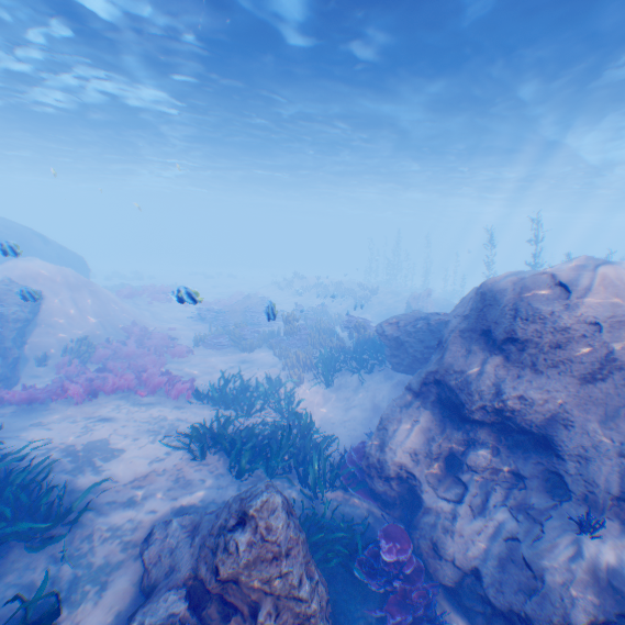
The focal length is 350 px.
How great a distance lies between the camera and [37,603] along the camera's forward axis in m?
4.80

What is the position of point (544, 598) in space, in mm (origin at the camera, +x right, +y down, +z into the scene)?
(3328, 4097, 4981)

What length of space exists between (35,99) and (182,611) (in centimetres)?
2600

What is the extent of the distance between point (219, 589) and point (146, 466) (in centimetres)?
423

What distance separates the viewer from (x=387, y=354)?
13.5 metres

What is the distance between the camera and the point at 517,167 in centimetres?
2818

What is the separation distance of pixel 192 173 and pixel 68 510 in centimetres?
3959

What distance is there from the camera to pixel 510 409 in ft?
21.5

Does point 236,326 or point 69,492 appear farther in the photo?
point 236,326

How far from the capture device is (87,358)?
1555 centimetres

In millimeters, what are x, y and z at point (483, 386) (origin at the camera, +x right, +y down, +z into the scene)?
(3422, 1467, 6944)

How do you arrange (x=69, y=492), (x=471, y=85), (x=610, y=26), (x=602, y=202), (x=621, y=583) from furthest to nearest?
1. (x=602, y=202)
2. (x=471, y=85)
3. (x=610, y=26)
4. (x=69, y=492)
5. (x=621, y=583)

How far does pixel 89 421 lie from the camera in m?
9.81

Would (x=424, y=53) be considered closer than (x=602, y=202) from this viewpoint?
Yes

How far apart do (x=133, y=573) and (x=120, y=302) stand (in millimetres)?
17249

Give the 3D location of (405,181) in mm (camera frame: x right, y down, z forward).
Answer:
(9960, -13917, 37181)

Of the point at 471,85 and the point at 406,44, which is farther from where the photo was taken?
the point at 471,85

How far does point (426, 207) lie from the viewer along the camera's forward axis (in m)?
57.8

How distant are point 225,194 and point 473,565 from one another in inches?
2349

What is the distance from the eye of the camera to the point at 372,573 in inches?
253

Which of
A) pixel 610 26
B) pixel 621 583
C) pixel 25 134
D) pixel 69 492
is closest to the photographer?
pixel 621 583

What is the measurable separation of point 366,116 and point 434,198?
31758mm

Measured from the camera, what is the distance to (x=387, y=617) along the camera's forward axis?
19.9 ft
